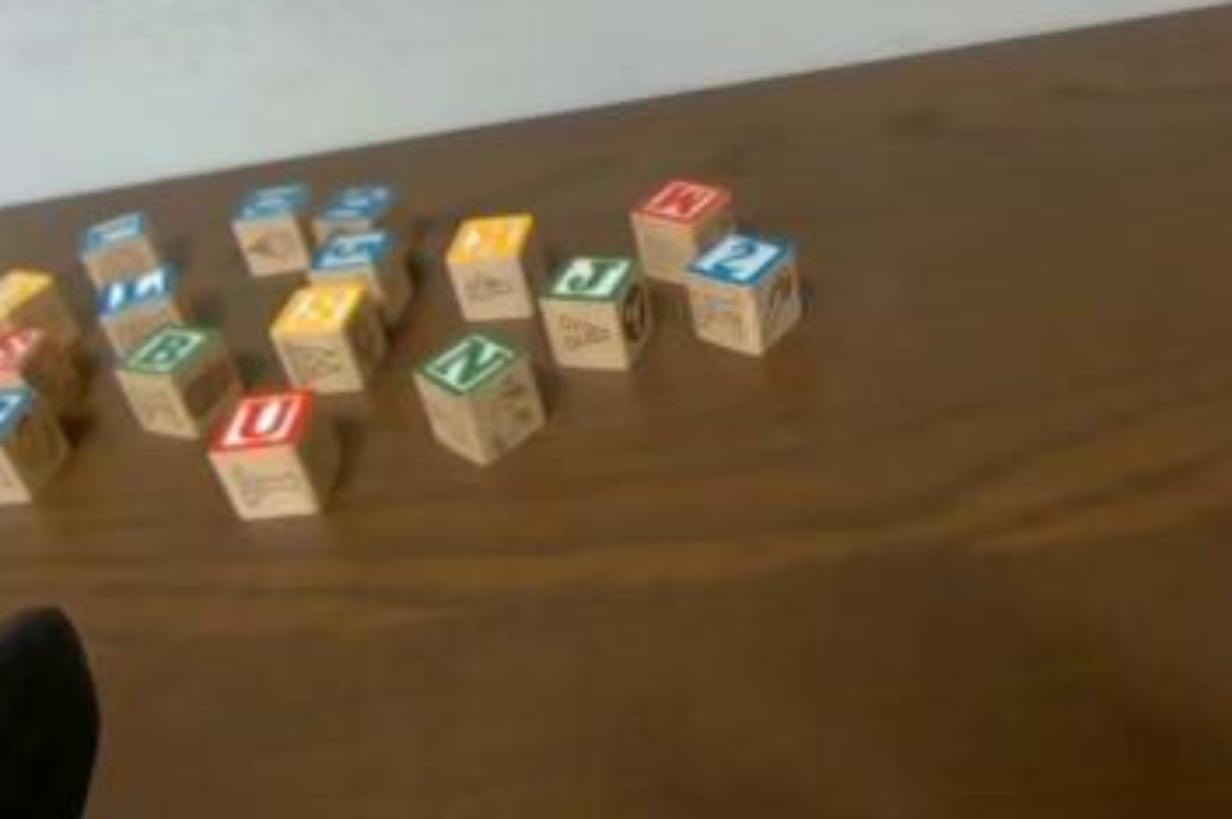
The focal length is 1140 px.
Prompt: depth of the K-sided block @ column 278, row 453
Spell it out.
Response: Fourteen inches

Prompt: In this image, is the K-sided block @ column 278, row 453 narrower than 2.7 inches? (Y/N)
Response: Y

